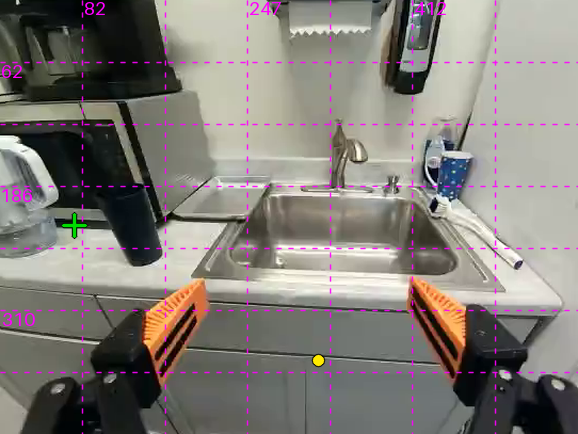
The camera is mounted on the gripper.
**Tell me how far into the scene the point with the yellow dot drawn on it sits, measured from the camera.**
Roughly 0.520 m from the viewpoint.

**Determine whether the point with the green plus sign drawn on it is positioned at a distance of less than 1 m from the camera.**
yep

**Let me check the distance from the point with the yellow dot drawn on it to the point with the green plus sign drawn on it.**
Around 0.713 m.

